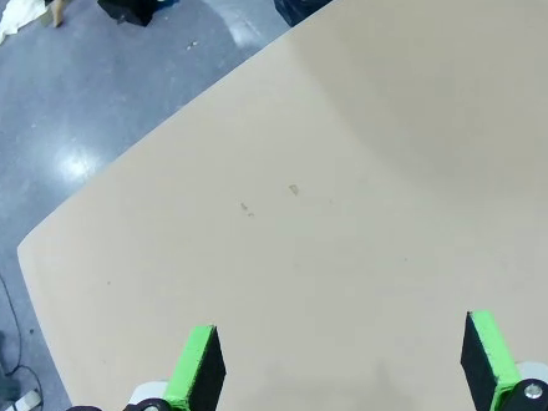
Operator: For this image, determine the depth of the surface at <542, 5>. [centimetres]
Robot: Depth: 45.7 centimetres.
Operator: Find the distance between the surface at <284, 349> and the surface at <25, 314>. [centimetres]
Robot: The distance is about 153.3 centimetres.
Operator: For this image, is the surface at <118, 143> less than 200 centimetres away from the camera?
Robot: Yes
